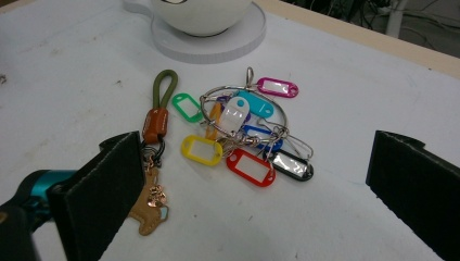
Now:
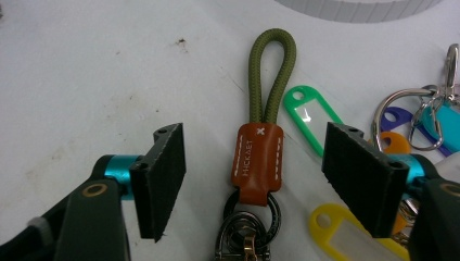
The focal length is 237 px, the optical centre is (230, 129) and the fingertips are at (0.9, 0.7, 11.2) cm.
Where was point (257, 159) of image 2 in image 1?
[154, 123]
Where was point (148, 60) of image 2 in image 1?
[99, 92]
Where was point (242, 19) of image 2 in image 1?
[151, 68]
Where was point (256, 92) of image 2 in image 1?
[156, 98]
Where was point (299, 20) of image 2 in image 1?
[182, 65]
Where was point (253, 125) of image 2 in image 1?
[152, 110]
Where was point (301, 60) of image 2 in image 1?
[182, 82]
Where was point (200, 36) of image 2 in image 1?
[129, 78]
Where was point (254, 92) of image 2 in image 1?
[155, 98]
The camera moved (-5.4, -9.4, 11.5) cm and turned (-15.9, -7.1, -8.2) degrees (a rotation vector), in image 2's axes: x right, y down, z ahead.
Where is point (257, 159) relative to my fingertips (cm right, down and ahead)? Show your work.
Match in image 1: (154, 123)
Lens distortion: small
Corrected for the turn = (154, 123) rotated by (15.9, 7.1, 8.2) degrees = (189, 47)
Parallax in y = 47 − 159 = -112 px
Pixels from centre = 47 − 129 = -82 px
Depth = (focal length × move down − pixels from centre × move ahead) / parallax = (237 × (-9.4) − (-82) × 11.5) / (-112) = (-2227.8 − (-943)) / (-112) = -1284.8 / (-112) = 11.5 cm
Right of the camera = (x − centre x) × depth / focal length = (257 − 230) × 11.5 / 237 = 1.3 cm
Down from the camera = (y − centre y) × depth / focal length = (159 − 129) × 11.5 / 237 = 1.5 cm
Offset = (right, down, depth) − fingertips = (1.3, 1.5, 11.5) − (0.9, 0.7, 11.2) = (0.4, 0.8, 0.3) cm
Between the fingers? yes
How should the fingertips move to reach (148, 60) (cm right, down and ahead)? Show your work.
Match in image 1: (99, 92)
Lens distortion: small
Corrected for the turn = (99, 92) rotated by (15.9, 7.1, 8.2) degrees = (136, 7)
Parallax in y = 7 − 60 = -53 px
Pixels from centre = 7 − 129 = -122 px
Depth = (focal length × move down − pixels from centre × move ahead) / parallax = (237 × (-9.4) − (-122) × 11.5) / (-53) = (-2227.8 − (-1403)) / (-53) = -824.8 / (-53) = 15.6 cm
Right of the camera = (x − centre x) × depth / focal length = (148 − 230) × 15.6 / 237 = -5.4 cm
Down from the camera = (y − centre y) × depth / focal length = (60 − 129) × 15.6 / 237 = -4.5 cm
Offset = (right, down, depth) − fingertips = (-5.4, -4.5, 15.6) − (0.9, 0.7, 11.2) = (-6.3, -5.2, 4.4) cm
Between the fingers? no
